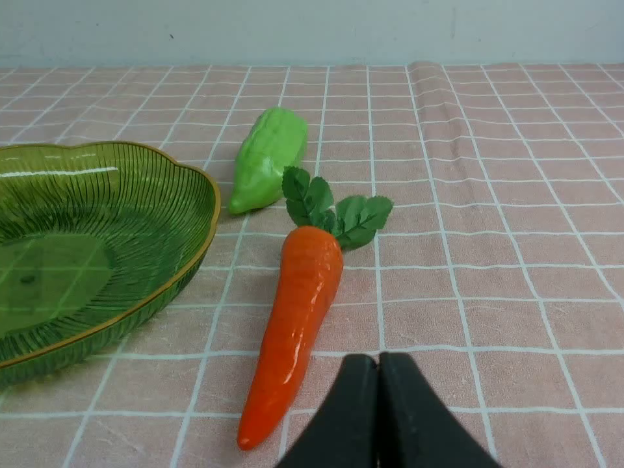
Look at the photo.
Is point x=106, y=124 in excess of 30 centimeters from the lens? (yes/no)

Yes

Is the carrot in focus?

Yes, fairly sharp

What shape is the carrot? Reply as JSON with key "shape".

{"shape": "long and tapered"}

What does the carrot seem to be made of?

Smooth, shiny plastic

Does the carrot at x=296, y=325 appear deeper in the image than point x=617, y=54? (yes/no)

No

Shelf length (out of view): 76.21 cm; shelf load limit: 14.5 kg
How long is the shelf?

76.21 cm

